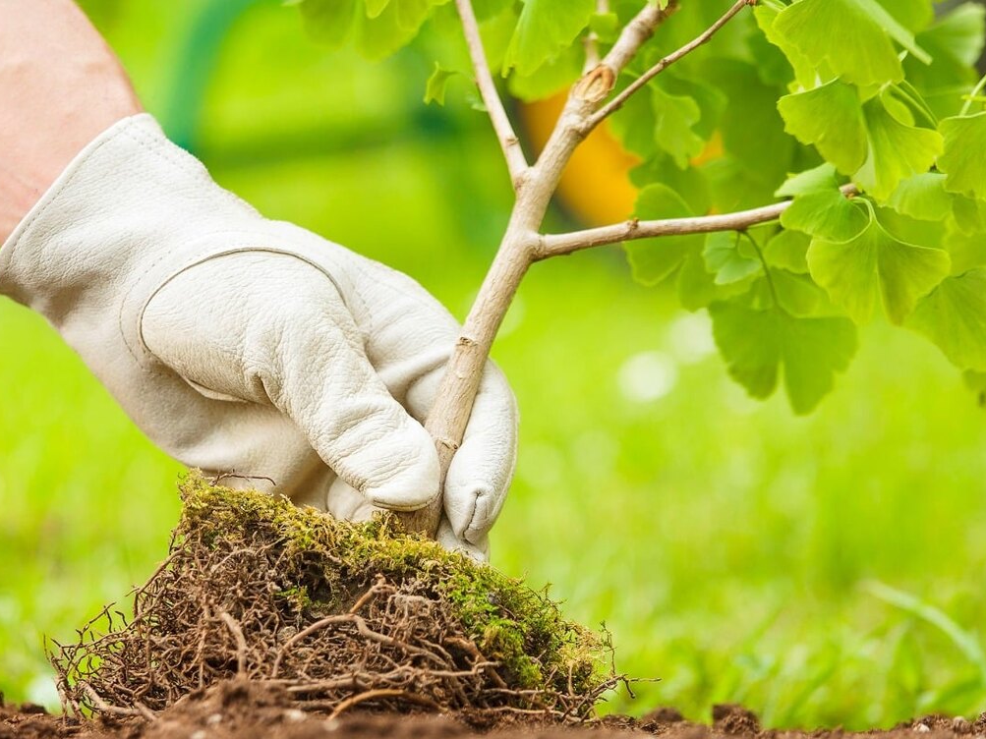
the exposed root size along longest axis = 20.9 centimeters.
camera depth of the tree branch located at (x=660, y=229) = 74.0 centimeters.
the tree branch located at (x=660, y=229)–the white leather glove located at (x=254, y=339) distance = 16.4 centimeters.
required jaw opening for the white leather glove = 10.8 centimeters.
range to the glove cuff = 78.3 centimeters.
